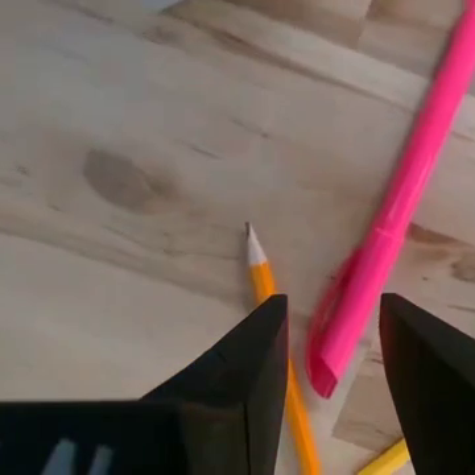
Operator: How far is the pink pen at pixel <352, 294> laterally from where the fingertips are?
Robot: right by 0.9 cm
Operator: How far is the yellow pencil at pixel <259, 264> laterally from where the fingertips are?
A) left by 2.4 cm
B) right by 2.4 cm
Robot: A
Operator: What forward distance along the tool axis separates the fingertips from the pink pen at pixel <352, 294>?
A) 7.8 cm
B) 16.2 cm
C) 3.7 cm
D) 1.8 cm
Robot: C
